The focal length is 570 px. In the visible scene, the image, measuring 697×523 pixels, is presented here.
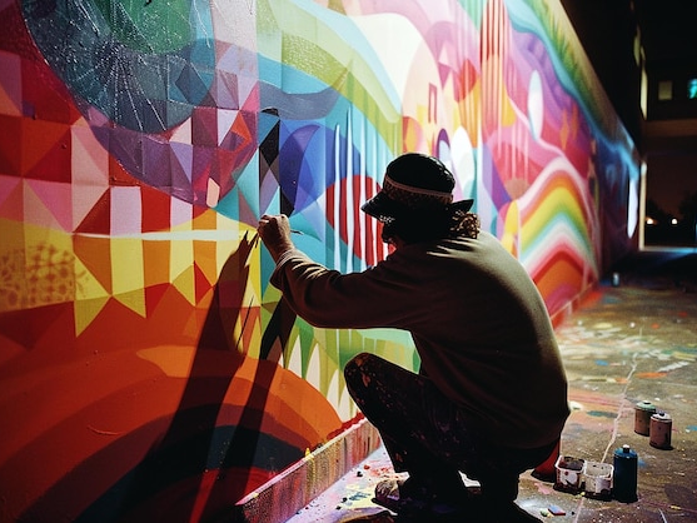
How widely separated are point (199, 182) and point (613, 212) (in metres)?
15.2

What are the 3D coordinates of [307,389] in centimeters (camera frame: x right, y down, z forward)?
(-20, 61, 271)

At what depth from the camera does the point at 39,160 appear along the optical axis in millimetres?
1527

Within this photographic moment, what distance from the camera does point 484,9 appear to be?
16.8 ft

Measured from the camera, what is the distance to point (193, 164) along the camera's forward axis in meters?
2.02

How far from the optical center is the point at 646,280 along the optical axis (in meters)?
12.7

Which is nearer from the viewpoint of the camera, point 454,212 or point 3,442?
point 3,442

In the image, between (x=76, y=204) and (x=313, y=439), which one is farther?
(x=313, y=439)

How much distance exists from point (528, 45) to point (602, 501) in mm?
5355

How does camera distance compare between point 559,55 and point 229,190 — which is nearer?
point 229,190

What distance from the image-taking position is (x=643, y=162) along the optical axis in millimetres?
26335

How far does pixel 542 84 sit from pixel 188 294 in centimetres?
654

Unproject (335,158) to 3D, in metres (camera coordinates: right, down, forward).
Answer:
(-0.06, -0.52, 2.89)

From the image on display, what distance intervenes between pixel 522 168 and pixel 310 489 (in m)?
4.87

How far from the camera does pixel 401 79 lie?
352cm

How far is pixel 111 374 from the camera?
5.72ft

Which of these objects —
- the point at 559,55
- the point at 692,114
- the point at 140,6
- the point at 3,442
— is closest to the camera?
the point at 3,442

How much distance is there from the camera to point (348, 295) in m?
2.08

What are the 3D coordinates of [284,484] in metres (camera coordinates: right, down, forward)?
(-0.28, 0.97, 2.49)

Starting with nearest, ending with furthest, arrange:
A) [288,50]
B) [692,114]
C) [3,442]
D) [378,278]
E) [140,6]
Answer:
[3,442]
[140,6]
[378,278]
[288,50]
[692,114]

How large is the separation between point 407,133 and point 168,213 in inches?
81.5

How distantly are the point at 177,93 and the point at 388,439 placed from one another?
1640 millimetres

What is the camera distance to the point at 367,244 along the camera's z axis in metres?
3.31
